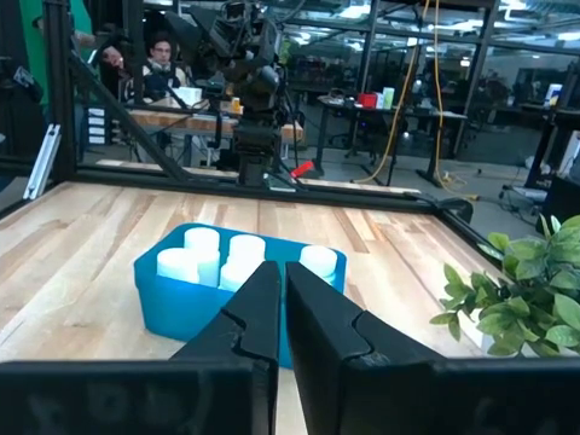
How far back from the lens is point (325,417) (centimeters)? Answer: The depth is 7.2 centimeters.
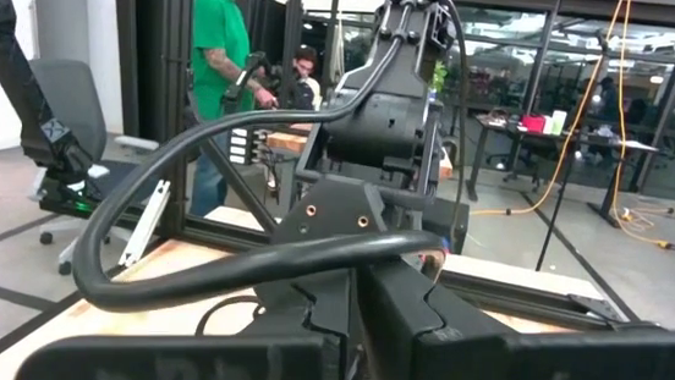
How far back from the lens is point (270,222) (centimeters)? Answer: The depth is 66.2 centimeters.
